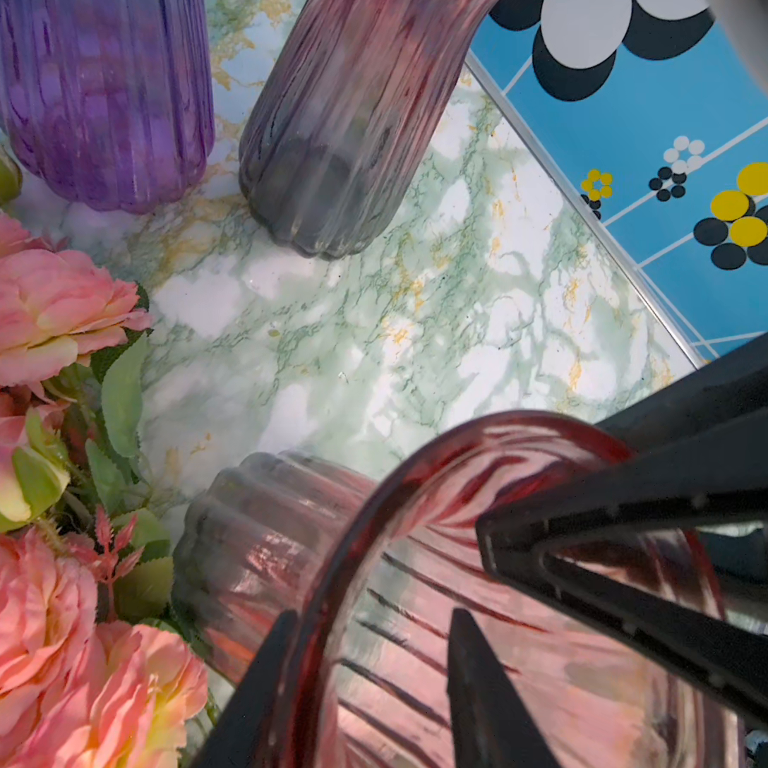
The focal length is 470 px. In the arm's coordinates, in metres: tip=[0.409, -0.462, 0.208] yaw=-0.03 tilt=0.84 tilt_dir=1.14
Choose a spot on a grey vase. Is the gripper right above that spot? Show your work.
Grey vase: pixel (346, 129)
Spot straight below the gripper: (227, 558)
Offset right in the image ≈ 0.026 m
Offset up in the image ≈ 0.190 m
Image right, in the arm's axes = (cos(yaw), sin(yaw)) = (cos(-0.03), sin(-0.03)) = (1.000, -0.030)
Image up, in the arm's axes = (-sin(yaw), cos(yaw)) = (0.030, 1.000)
Move = offset right × image right + offset up × image up = 0.026 × (1.000, -0.030) + 0.190 × (0.030, 1.000) = (0.032, 0.189) m
Target = tip + move = (0.409, -0.462) + (0.032, 0.189) = (0.441, -0.273) m
Distance to move = √(0.032² + 0.189²) = 0.192 m
Lined up (within 0.02 m)? 0.192 ≥ 0.02, so no
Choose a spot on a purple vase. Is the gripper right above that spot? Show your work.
Purple vase: pixel (95, 87)
Spot straight below the gripper: (227, 558)
Offset right in the image ≈ -0.084 m
Offset up in the image ≈ 0.190 m
Image right, in the arm's axes = (cos(yaw), sin(yaw)) = (cos(-0.03), sin(-0.03)) = (1.000, -0.030)
Image up, in the arm's axes = (-sin(yaw), cos(yaw)) = (0.030, 1.000)
Move = offset right × image right + offset up × image up = -0.084 × (1.000, -0.030) + 0.190 × (0.030, 1.000) = (-0.078, 0.193) m
Target = tip + move = (0.409, -0.462) + (-0.078, 0.193) = (0.331, -0.269) m
Distance to move = √((-0.078)² + 0.193²) = 0.208 m
Lined up (within 0.02 m)? 0.208 ≥ 0.02, so no
